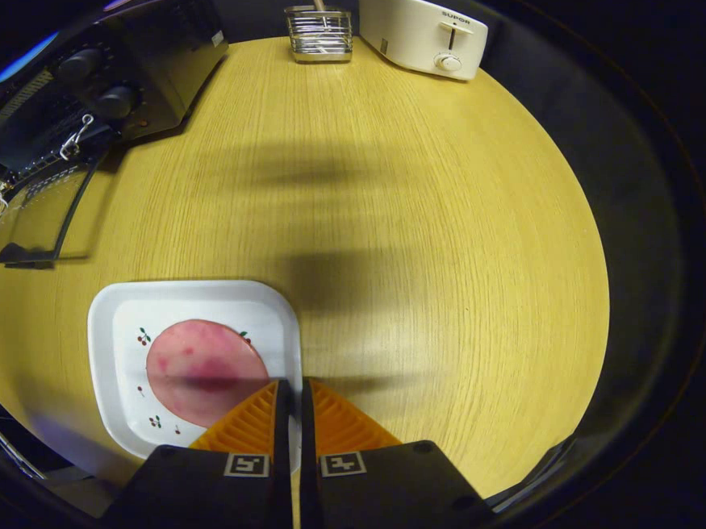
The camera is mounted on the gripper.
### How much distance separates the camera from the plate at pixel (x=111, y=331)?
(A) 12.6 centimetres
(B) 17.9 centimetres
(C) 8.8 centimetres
A

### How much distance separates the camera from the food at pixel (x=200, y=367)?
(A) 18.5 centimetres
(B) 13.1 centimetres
B

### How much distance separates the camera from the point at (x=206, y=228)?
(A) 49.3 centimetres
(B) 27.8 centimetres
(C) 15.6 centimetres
C

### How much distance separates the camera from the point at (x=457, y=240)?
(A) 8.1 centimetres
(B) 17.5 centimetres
B

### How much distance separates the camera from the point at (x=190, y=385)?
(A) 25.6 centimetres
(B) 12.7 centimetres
B

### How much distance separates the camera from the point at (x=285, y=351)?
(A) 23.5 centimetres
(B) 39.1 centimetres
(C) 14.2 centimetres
C

